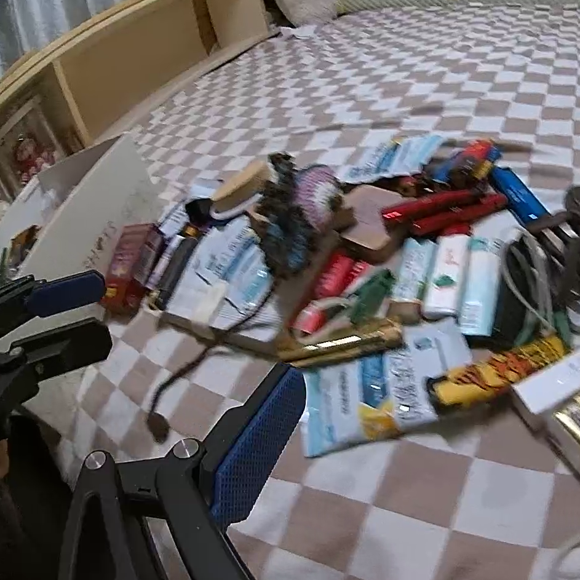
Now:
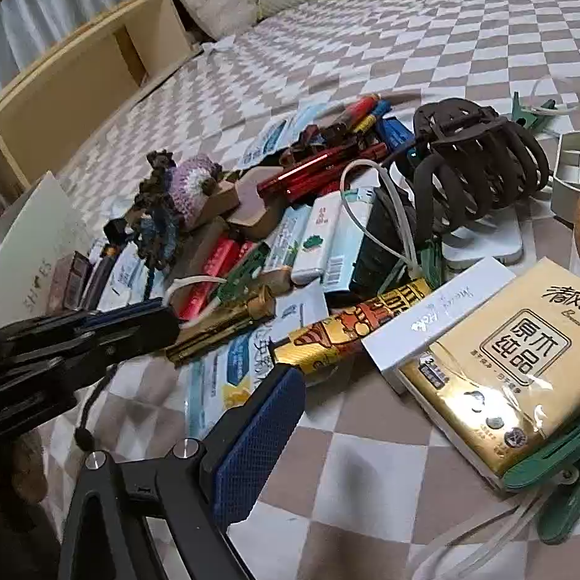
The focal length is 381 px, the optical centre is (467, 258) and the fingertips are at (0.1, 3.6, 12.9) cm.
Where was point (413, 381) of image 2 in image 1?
[566, 425]
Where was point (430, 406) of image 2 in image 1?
[576, 444]
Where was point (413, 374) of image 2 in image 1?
[565, 420]
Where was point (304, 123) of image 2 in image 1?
[423, 154]
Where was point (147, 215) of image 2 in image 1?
[272, 221]
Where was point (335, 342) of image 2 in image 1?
[490, 385]
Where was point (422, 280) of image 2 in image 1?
[557, 339]
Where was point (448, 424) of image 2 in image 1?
out of view
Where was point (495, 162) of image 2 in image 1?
out of view
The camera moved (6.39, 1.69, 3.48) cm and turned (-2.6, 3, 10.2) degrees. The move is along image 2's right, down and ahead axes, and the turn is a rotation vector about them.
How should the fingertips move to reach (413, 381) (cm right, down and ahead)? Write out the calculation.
In image 1: (566, 425)
Lens distortion: too large to triangulate
Estimated depth: about 12.1 cm
Right of the camera: about -1.8 cm
Down from the camera: about 4.1 cm
From the fingertips = (right, down, depth) - fingertips = (-1.8, 4.1, 12.1) - (0.1, 3.6, 12.9) = (-1.9, 0.5, -0.8) cm
Is that point where the fingertips would close? yes
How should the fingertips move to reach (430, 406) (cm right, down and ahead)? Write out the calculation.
In image 1: (576, 444)
Lens distortion: too large to triangulate
Estimated depth: about 11.6 cm
Right of the camera: about -1.2 cm
Down from the camera: about 4.8 cm
From the fingertips = (right, down, depth) - fingertips = (-1.2, 4.8, 11.6) - (0.1, 3.6, 12.9) = (-1.3, 1.2, -1.3) cm
Is that point where the fingertips would close? yes
